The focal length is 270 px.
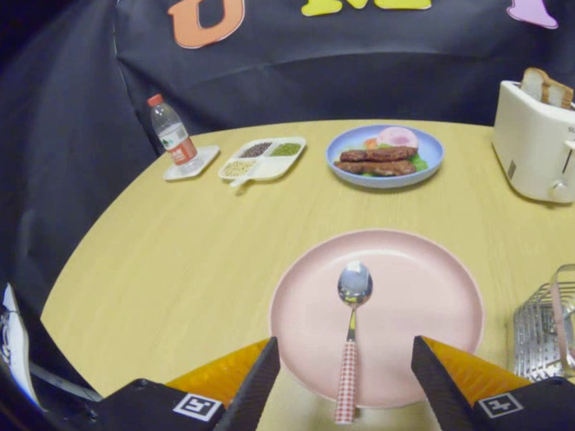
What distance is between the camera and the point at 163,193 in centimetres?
56.0

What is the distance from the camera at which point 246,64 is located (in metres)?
0.69

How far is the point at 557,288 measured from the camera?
9.7 centimetres

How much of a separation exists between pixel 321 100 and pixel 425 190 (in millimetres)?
502

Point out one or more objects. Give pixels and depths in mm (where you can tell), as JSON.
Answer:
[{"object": "white toaster", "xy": [546, 142], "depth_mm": 200}, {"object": "divided white tray", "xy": [264, 158], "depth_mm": 509}, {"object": "pink plate", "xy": [427, 298], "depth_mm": 217}, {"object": "spoon", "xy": [351, 323], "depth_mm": 219}, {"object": "water bottle", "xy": [171, 130]}]

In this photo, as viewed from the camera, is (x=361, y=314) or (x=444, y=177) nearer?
(x=361, y=314)

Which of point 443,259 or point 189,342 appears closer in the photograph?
point 443,259

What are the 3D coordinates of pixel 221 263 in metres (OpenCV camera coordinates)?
(-0.090, 0.071, 0.339)

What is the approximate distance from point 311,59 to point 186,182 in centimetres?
50.3

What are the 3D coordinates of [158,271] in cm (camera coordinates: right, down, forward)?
(-20.3, 9.0, 36.0)

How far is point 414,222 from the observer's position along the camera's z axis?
309 mm

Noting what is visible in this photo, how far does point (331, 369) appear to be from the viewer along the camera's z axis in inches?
7.44

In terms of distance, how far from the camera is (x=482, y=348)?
0.16 m

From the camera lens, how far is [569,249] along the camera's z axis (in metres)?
0.19

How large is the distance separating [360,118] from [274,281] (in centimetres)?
61.9

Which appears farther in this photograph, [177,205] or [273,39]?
[273,39]

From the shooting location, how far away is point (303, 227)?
353 mm

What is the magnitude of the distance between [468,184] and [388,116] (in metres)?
0.42
